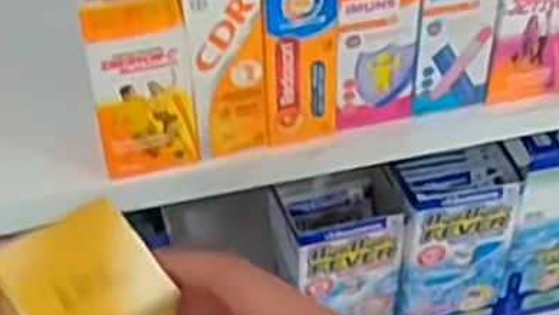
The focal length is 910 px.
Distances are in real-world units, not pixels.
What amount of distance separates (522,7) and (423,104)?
7.8 centimetres

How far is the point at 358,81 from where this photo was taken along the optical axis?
0.486 metres

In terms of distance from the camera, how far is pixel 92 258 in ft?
1.059

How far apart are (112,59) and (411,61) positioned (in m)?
0.160

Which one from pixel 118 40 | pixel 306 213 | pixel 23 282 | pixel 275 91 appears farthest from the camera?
pixel 306 213

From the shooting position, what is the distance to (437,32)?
47.7 cm

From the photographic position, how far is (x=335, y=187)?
0.624m

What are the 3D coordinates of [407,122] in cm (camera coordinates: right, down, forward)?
(7.4, -2.0, 51.9)

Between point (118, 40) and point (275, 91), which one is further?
point (275, 91)

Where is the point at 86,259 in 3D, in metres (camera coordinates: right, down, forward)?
(-0.066, 0.035, 0.322)

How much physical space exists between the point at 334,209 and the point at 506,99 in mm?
156

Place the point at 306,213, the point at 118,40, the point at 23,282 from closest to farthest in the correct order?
the point at 23,282 → the point at 118,40 → the point at 306,213

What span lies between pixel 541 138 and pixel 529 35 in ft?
0.316

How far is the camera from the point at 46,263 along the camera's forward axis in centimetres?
31.9

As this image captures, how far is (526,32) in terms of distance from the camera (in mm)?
489

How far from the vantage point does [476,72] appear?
1.653 ft

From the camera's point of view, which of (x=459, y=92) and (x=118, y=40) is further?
(x=459, y=92)

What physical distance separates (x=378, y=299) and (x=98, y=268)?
13.57 inches

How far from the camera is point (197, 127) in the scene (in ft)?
1.560

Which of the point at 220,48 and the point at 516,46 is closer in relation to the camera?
the point at 220,48

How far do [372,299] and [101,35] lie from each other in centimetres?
30.0

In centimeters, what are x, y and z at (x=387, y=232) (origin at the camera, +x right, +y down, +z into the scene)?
(7.0, 4.8, 58.9)

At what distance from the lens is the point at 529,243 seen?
615mm
